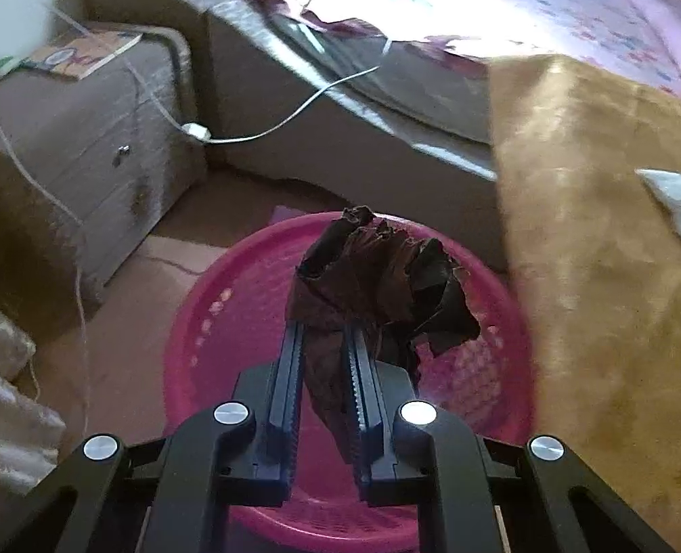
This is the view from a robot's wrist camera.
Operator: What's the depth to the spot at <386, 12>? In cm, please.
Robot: Roughly 72.4 centimetres
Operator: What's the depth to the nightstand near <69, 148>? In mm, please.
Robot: Roughly 575 millimetres
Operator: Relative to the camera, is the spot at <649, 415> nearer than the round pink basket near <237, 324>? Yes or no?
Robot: Yes
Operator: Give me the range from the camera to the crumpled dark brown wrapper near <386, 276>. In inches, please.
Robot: Roughly 5.2 inches
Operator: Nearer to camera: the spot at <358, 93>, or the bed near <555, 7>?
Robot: The spot at <358, 93>
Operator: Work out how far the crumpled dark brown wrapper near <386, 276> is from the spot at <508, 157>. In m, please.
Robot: Roughly 0.222 metres
